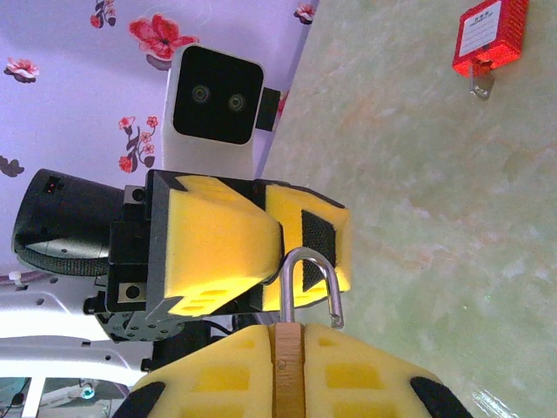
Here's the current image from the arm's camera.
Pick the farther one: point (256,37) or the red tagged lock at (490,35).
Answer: That's point (256,37).
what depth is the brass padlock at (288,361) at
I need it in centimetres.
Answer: Depth: 7.6 centimeters.
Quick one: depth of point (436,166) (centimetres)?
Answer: 26.8 centimeters.
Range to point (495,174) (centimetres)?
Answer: 22.2 centimeters or so.
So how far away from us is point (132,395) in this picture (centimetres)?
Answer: About 6.0 centimeters.
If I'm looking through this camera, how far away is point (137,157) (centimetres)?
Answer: Depth: 63.6 centimeters.
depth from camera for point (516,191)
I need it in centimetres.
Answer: That's 20.7 centimeters.
